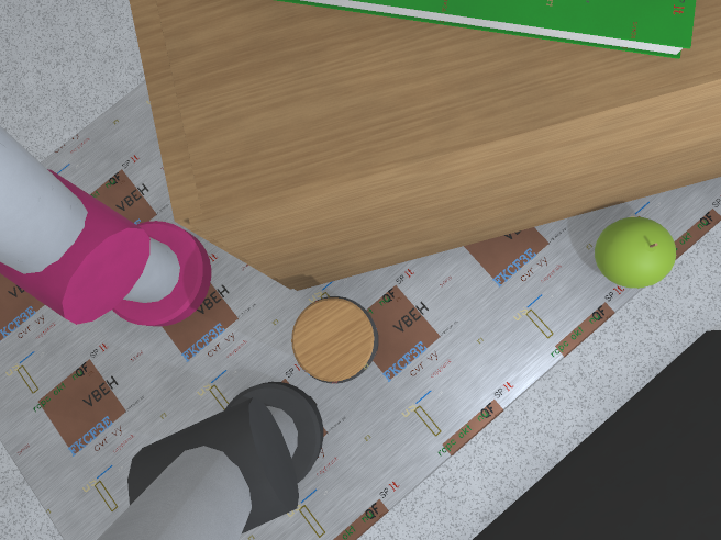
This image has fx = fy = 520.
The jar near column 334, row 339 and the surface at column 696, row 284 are 1232 millimetres apart.
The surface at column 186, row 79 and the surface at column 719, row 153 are 419 millimetres apart.
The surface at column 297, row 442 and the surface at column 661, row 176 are 416 millimetres apart.
